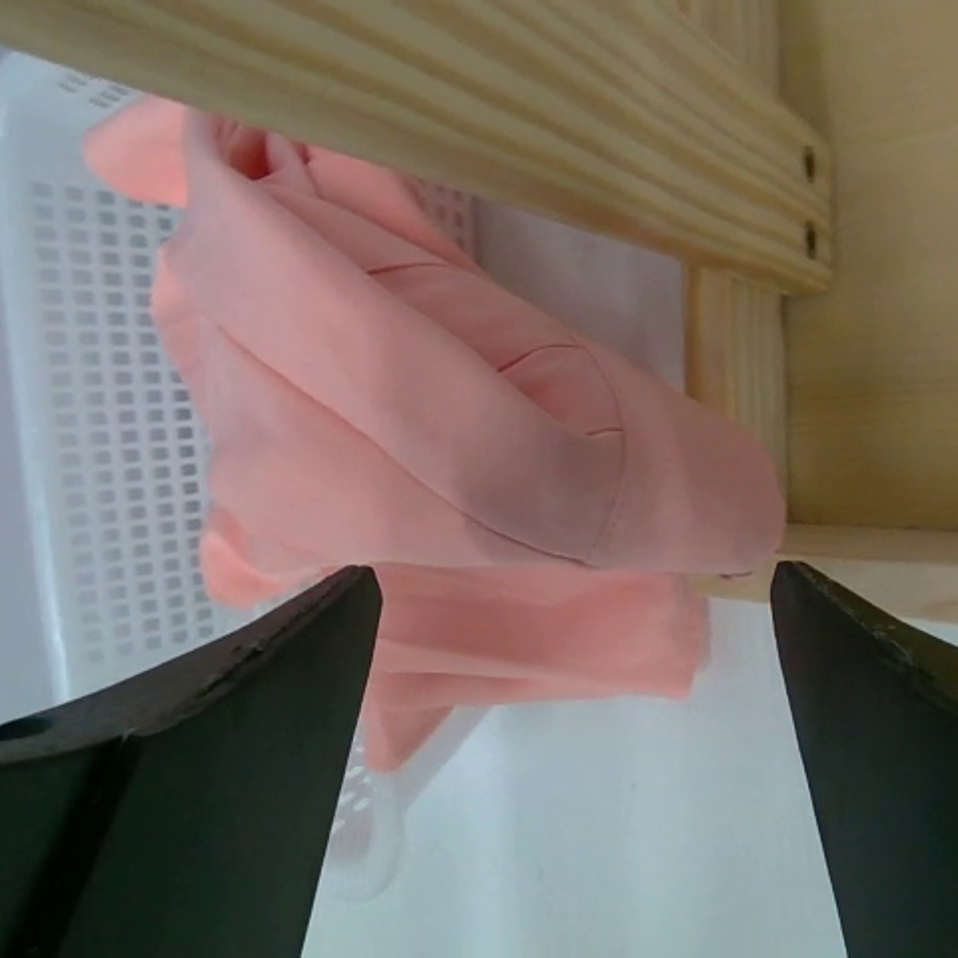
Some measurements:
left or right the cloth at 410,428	Left
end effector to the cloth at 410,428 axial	2 inches
